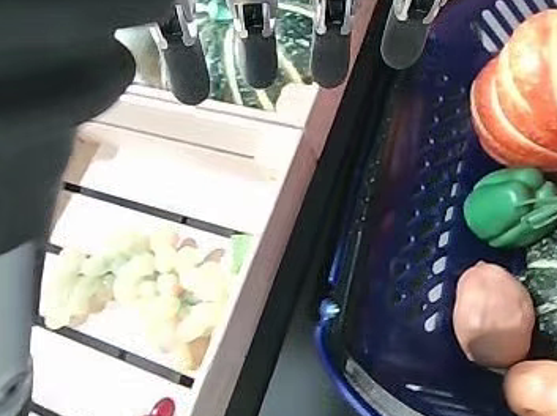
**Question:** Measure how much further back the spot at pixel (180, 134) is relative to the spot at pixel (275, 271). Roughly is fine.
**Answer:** 14 centimeters.

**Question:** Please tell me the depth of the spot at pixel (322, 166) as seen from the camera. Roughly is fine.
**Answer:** 42 centimeters.

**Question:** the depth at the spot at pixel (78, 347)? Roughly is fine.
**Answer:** 54 centimeters.

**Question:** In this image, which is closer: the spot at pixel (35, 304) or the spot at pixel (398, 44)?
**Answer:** The spot at pixel (35, 304).

